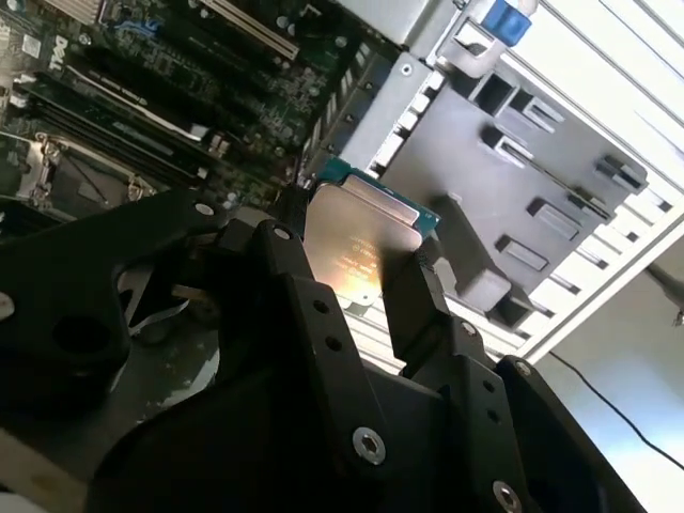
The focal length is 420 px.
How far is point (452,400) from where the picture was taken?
around 8.8cm
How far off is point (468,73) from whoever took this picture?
around 22.0cm
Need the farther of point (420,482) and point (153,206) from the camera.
point (153,206)
